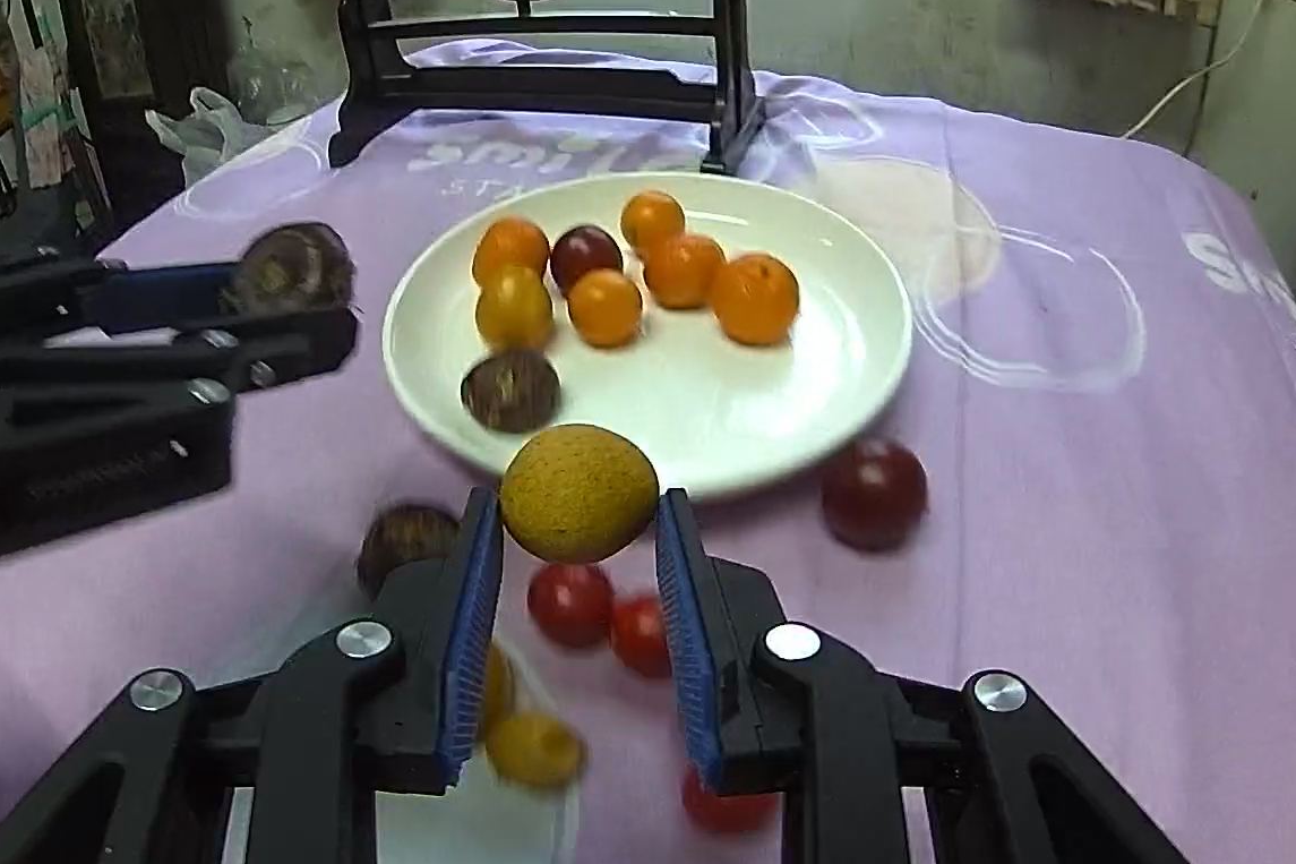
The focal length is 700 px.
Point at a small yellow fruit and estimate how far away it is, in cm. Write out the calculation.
Pixel: (578, 489)
Edges: (523, 547), (629, 442)
Size in the image = sqrt((629 - 523)**2 + (547 - 442)**2) = 149 px
True size ~ 2.6 cm
Distance from the camera = focal length * true size / size in the image = 700 * 2.6 / 149 = 12.2 cm
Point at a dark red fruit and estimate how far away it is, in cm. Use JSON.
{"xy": [874, 484], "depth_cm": 23.3}
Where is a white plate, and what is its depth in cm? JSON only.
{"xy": [723, 418], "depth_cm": 30.2}
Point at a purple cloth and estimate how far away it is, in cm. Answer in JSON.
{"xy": [1157, 530], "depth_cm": 21.1}
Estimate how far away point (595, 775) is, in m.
0.19
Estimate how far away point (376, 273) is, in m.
0.43
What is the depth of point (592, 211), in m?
0.43
